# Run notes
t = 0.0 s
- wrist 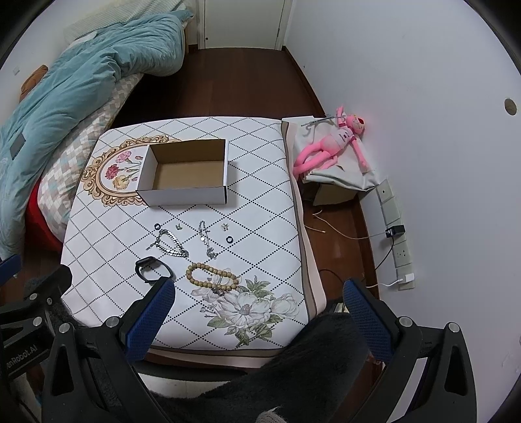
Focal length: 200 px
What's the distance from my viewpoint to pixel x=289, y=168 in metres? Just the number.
0.507
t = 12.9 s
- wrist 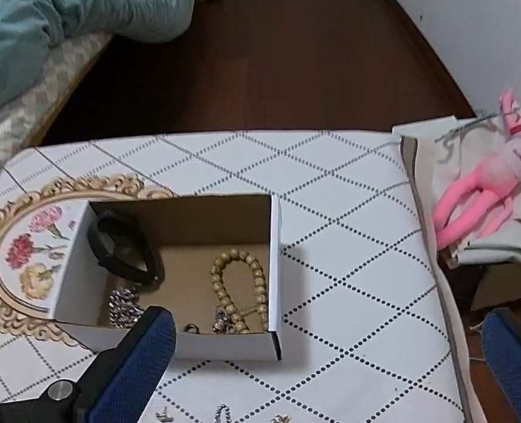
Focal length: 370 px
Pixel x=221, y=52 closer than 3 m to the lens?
yes
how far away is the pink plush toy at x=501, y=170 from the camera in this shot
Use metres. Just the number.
0.650
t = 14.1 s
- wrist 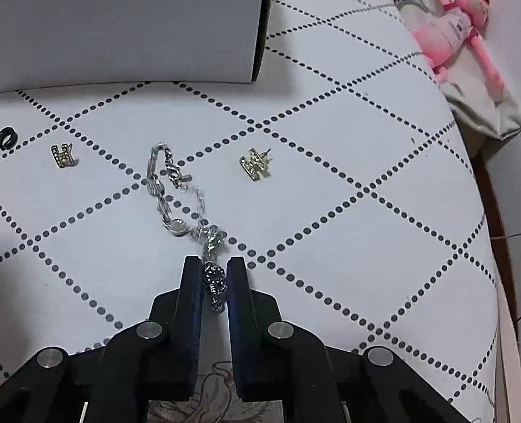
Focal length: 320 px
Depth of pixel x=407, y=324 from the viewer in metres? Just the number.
0.132
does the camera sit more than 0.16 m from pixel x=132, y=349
no
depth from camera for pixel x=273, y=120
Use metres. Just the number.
0.162
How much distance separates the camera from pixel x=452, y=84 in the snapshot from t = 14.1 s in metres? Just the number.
0.568
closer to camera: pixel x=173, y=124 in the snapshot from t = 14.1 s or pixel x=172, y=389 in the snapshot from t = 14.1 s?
pixel x=172, y=389 in the snapshot from t = 14.1 s
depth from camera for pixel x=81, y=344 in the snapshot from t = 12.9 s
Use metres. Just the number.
0.308
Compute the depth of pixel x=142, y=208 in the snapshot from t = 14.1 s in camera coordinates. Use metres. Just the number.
0.136
